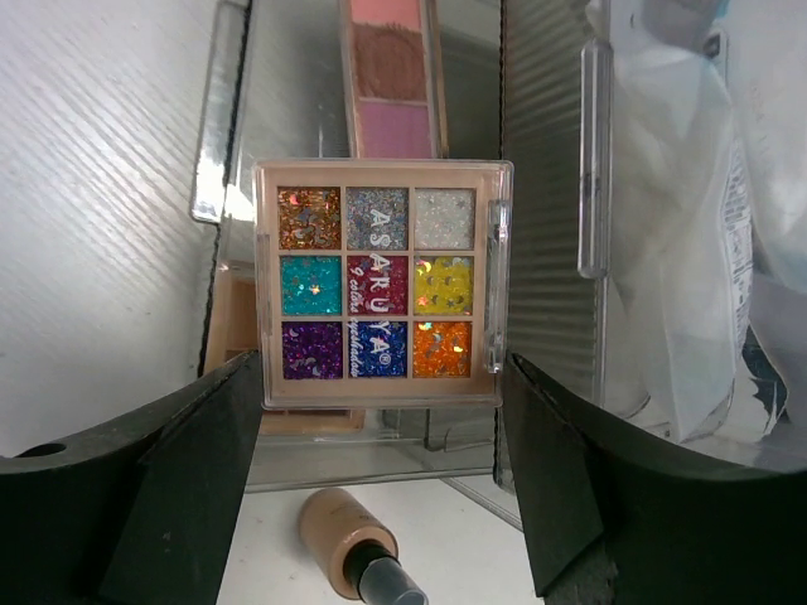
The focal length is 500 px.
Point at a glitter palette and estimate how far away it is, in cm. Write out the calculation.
Location: (378, 285)
Edges: (259, 284), (506, 284)
Span in pixels = 506 - 259 = 247 px
True span: about 7.3 cm
Depth = focal length * true span / span in pixels = 500 * 7.3 / 247 = 14.8 cm
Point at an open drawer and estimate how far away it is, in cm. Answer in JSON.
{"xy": [541, 151], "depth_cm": 17.2}
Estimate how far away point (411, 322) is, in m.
0.15
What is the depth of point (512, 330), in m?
0.19
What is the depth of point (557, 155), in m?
0.16
